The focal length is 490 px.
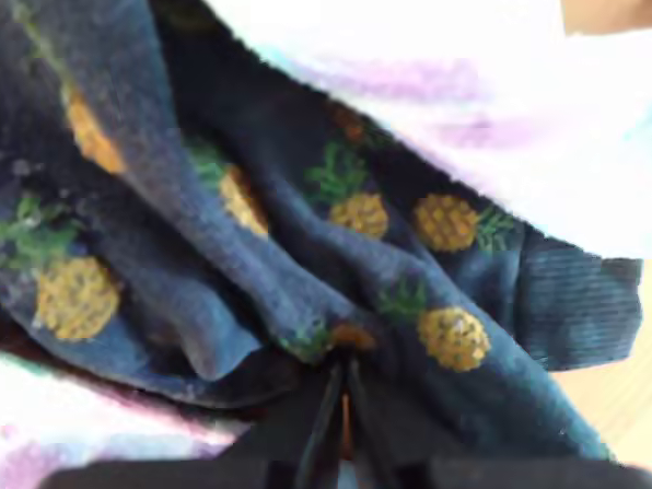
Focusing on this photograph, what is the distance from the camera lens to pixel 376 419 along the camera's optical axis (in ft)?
0.299

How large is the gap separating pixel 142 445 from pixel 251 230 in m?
0.058

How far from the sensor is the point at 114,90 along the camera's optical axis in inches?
2.86

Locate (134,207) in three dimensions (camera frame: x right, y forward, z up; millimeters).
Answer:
(-33, 86, 6)

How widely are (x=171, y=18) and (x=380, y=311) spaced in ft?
0.211

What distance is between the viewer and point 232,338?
9.5cm

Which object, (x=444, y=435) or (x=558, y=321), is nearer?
(x=444, y=435)

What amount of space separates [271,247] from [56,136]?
40 millimetres

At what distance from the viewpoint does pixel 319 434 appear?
0.290 feet

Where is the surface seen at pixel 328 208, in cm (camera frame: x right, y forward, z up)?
(0.1, 9.6, 0.7)

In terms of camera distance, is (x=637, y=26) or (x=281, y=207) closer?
(x=281, y=207)

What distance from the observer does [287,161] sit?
93 millimetres

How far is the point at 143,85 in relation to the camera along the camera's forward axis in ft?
0.242

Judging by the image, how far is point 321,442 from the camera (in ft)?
0.292

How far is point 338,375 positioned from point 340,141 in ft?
0.171

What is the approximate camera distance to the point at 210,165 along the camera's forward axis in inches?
3.43

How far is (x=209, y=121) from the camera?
0.089 m

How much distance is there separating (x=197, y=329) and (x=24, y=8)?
0.183 ft

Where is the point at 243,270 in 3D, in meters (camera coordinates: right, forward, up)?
(-0.015, 0.090, -0.005)

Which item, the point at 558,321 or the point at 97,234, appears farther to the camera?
the point at 558,321
